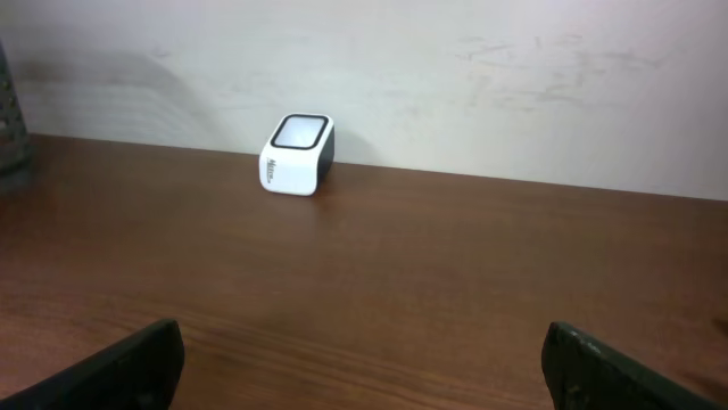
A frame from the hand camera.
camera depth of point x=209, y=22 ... 61.2 cm
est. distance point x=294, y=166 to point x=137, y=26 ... 41.2 cm
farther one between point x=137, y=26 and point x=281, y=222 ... point x=137, y=26
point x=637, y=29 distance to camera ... 47.9 cm
